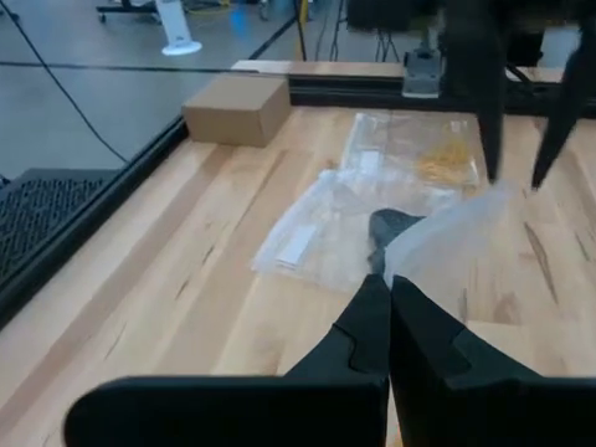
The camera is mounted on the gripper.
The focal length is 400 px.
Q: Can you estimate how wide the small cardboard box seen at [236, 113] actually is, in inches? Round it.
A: 5 in.
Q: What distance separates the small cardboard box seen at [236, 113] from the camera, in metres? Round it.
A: 0.49 m.
